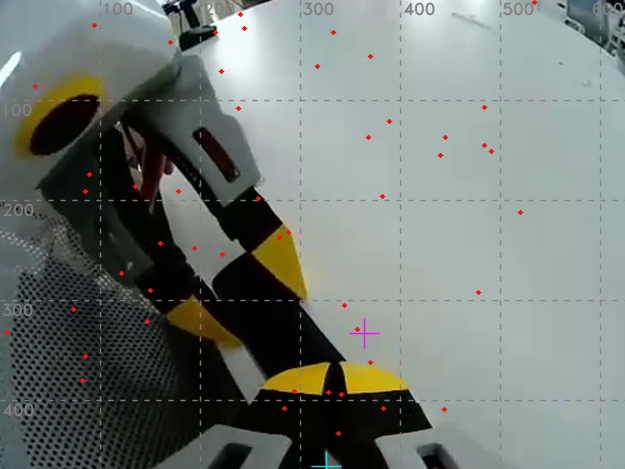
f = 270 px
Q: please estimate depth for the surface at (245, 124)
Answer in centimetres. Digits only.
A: 25.6
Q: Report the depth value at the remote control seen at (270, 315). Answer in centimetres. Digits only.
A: 15.7
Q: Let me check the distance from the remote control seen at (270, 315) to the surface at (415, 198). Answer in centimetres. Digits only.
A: 12.4
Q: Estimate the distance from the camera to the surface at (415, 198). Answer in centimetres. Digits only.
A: 17.9
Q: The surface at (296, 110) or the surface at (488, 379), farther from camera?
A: surface at (296, 110)
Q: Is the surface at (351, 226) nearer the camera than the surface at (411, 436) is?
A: no
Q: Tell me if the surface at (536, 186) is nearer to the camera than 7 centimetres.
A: no
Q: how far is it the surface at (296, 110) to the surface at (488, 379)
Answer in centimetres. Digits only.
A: 27.4
